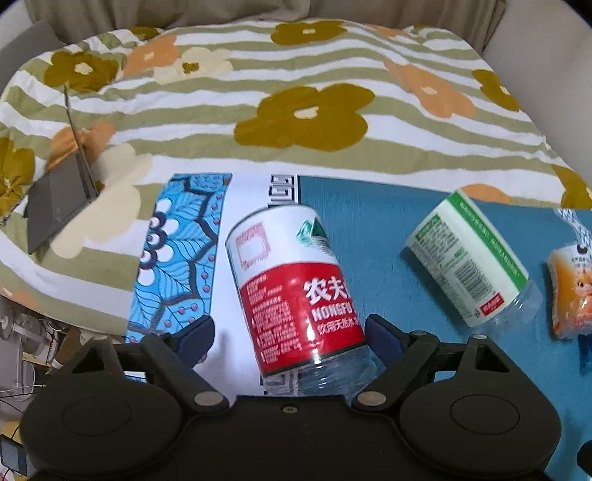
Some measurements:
Input: Order the spot at (300, 75) and the spot at (330, 328) by distance to the camera: which is closest?
Output: spot at (330, 328)
Input: Of the spot at (504, 344) and the spot at (312, 360), which is a longer way from the camera?
Output: spot at (504, 344)
Input: I need to know which of the spot at (447, 107) and the spot at (275, 308) is farther from the camera.
Output: spot at (447, 107)
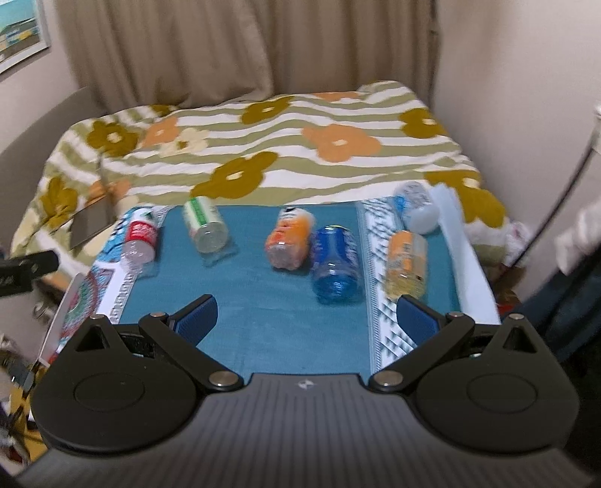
Input: Order the spot at (162, 366) and the spot at (519, 241) by distance to the camera: which is closest?
Output: spot at (162, 366)
Input: Of the spot at (87, 232) and the spot at (142, 305), which is a longer way from the camera?
Output: spot at (87, 232)
Input: I need to know which of the spot at (204, 435) and the spot at (352, 132) is farther from the camera.
Output: spot at (352, 132)
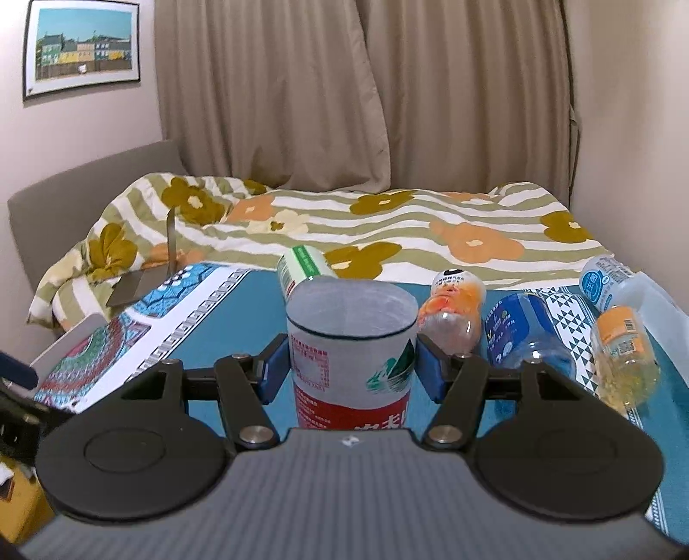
Input: Order the spot at (413, 345) and the spot at (112, 202) by distance to the camera: which is closest?
Output: spot at (413, 345)
Input: Of the spot at (434, 328) and the spot at (350, 196), which is a longer way from the camera?
Output: spot at (350, 196)
Input: I need to know which of the spot at (574, 266) and the spot at (415, 85) is farther from the camera.
Output: spot at (415, 85)
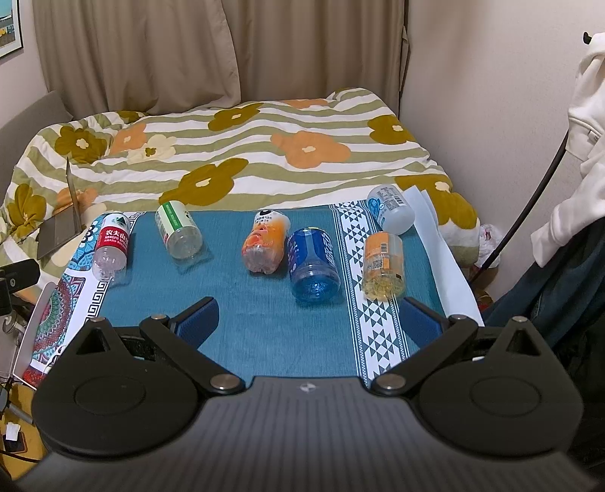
Input: Order the spot at (113, 85) and the spot at (481, 233) by distance to the camera: which is closest?
Output: spot at (481, 233)
Input: Of the spot at (185, 114) and the spot at (318, 140), which is a longer way from the camera?
Output: spot at (185, 114)
Input: I need to know which of the spot at (122, 167) and the spot at (207, 61) is farther from the camera.
Output: spot at (207, 61)
